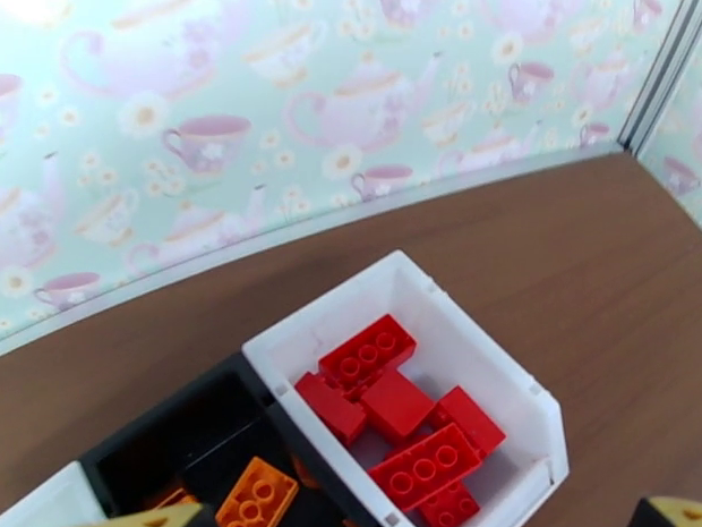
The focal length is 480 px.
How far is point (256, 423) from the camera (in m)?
0.30
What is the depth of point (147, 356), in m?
0.32
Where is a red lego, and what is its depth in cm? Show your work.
Location: (442, 459)
Edge pixels: (412, 446), (439, 490)
Size in pixels = √((439 - 412)² + (490 - 446)²) = 52 px
Physical size ≈ 3.0 cm
Distance from the camera = focal length · physical size / size in pixels = 480 · 3.0 / 52 = 27.7 cm
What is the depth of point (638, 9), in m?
0.40
